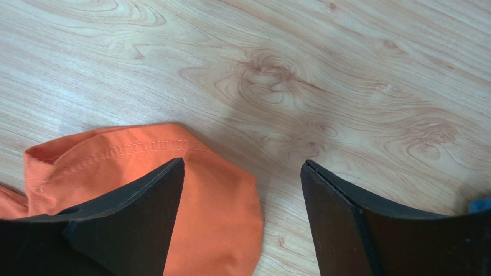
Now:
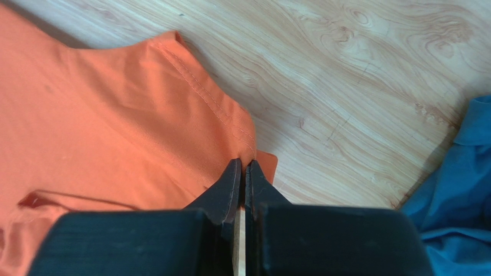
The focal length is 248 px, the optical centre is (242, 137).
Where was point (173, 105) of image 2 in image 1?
hidden
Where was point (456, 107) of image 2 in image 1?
[455, 208]
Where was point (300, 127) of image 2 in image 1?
[281, 245]
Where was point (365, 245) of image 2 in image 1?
on the gripper
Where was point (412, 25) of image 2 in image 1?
[387, 131]
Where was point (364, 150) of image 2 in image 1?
hidden
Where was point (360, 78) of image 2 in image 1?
hidden
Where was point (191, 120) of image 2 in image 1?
hidden
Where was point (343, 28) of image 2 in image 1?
[311, 143]
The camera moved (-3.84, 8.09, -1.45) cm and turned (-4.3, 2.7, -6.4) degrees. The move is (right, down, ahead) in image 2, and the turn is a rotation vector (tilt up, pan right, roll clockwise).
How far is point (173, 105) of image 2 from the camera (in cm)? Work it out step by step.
Match in image 1: hidden, so can't triangulate
Depth: about 19.8 cm
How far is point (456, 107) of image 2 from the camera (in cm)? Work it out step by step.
Match in image 1: (455, 208)
Lens distortion: small
Without the rotation = (455, 208) rotated by (4.3, -2.7, 6.4) degrees = (424, 207)
Disparity in y = 207 - 107 = 100 px
Pixels from centre = 207 - 137 = 70 px
Depth = (focal length * move down - pixels from centre * move ahead) / disparity = (248 * 8.09 - 70 * (-1.45)) / 100 = (2006.32 - (-101.5)) / 100 = 2107.82 / 100 = 21.1 cm
